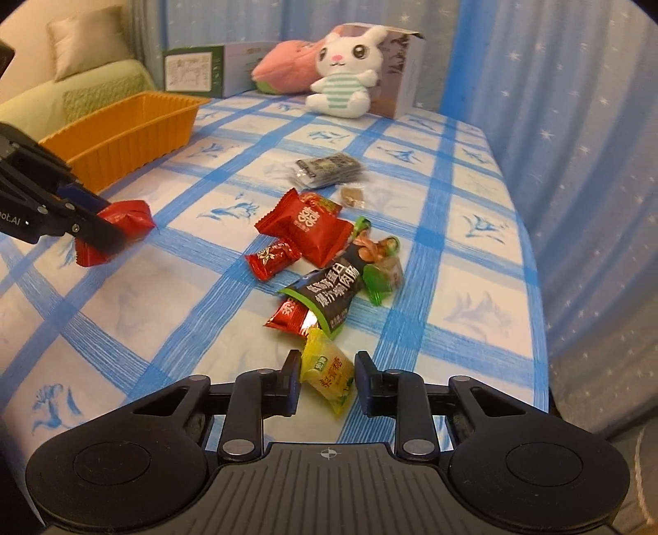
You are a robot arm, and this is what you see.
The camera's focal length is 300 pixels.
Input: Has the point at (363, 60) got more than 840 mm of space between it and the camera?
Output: no
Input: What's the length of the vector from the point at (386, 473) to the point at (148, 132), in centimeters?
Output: 40.5 cm
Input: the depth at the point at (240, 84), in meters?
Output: It's about 0.574 m away.
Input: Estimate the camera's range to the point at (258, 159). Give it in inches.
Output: The depth is 13.8 in.
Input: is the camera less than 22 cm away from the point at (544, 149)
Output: no
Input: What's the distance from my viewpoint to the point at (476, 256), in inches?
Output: Its depth is about 10.4 in.
